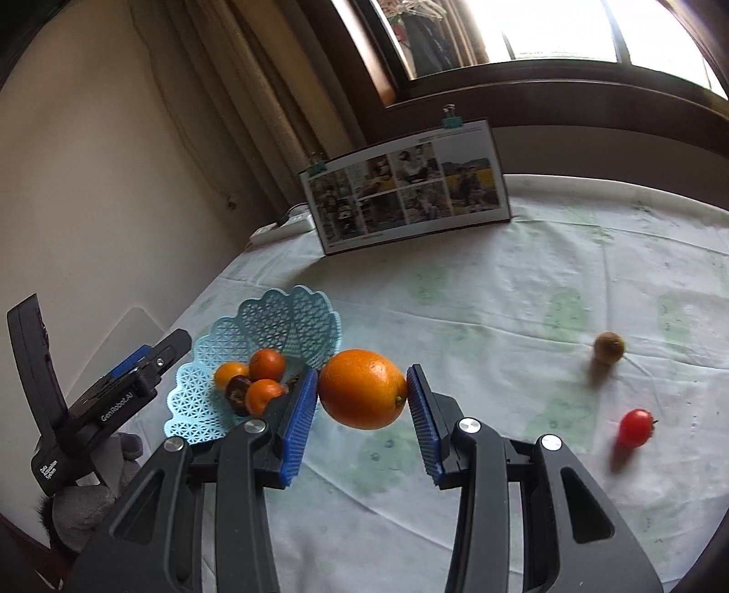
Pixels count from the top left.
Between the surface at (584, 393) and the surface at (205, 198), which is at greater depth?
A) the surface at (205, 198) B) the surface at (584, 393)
A) the surface at (205, 198)
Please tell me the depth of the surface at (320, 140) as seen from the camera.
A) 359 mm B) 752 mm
B) 752 mm
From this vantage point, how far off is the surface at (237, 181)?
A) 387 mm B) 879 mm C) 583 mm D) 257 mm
B) 879 mm
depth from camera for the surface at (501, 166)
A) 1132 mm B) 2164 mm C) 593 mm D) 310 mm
D) 310 mm
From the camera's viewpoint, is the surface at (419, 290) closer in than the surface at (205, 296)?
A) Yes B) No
A) Yes
